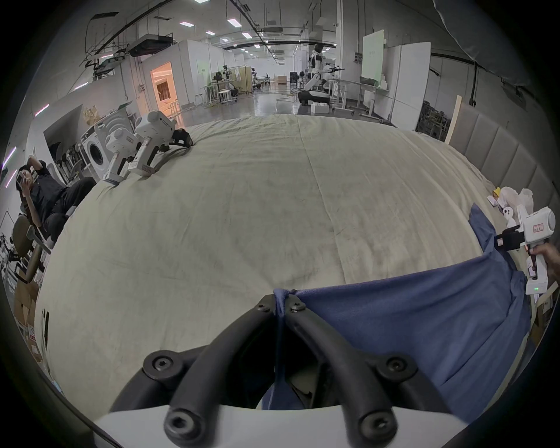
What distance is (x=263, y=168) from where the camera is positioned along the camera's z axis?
328 mm

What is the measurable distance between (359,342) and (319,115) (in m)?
3.208

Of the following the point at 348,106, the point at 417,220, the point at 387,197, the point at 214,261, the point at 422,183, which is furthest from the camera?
the point at 348,106

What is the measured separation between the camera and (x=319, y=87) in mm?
3090

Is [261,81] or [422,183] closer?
[422,183]

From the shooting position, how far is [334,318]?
13.0 centimetres

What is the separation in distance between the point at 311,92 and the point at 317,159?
12.016ft

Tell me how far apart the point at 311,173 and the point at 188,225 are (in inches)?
9.49

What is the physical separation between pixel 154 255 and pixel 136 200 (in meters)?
0.202

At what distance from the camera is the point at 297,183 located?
0.289 meters

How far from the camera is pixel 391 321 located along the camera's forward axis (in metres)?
0.122

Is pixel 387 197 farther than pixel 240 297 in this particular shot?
Yes

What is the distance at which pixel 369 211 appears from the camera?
0.240 meters

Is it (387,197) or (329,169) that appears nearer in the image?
(387,197)

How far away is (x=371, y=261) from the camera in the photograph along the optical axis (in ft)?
0.603

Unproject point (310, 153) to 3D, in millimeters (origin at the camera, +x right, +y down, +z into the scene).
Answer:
(73, -171, 372)

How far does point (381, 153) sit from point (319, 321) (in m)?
0.489

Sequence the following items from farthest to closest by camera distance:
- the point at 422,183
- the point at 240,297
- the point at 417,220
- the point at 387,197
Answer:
1. the point at 422,183
2. the point at 387,197
3. the point at 417,220
4. the point at 240,297

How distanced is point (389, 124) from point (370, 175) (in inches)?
134.49

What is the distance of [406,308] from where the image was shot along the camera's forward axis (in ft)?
0.419

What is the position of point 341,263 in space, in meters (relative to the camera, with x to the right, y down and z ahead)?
(0.072, 0.046, 0.185)

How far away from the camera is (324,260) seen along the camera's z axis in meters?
0.189

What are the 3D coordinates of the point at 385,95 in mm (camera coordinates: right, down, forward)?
(2173, -2681, 2264)
